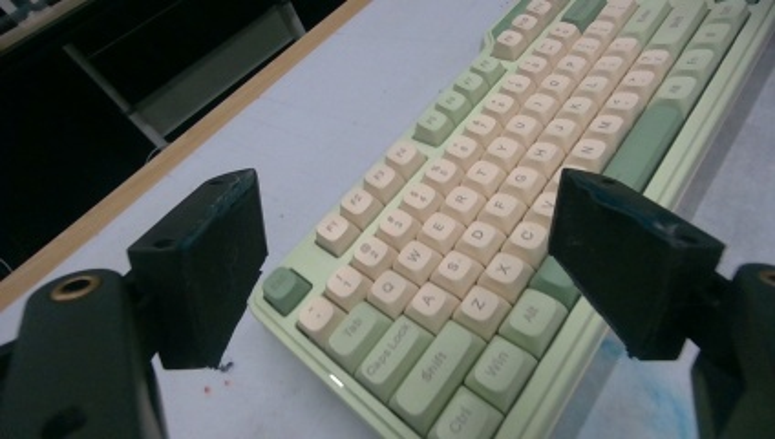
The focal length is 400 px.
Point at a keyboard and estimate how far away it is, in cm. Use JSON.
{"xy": [421, 300], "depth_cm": 16.7}
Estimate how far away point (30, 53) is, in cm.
87.6
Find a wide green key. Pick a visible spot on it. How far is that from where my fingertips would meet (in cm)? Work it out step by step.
Where the fingertips would meet: pixel (405, 202), depth ≈ 10.8 cm
Wide green key: pixel (437, 374), depth ≈ 14.6 cm
Ahead = object depth - fingertip depth = 14.6 - 10.8 = 3.8 cm
Right of the fingertips ≈ 1.4 cm
Down from the fingertips ≈ 6.1 cm
Total distance = √(ahead² + right² + down²) = √(3.8² + 1.4² + 6.1²) = 7.3 cm
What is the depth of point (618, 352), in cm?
15.8
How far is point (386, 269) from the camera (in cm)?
18.5
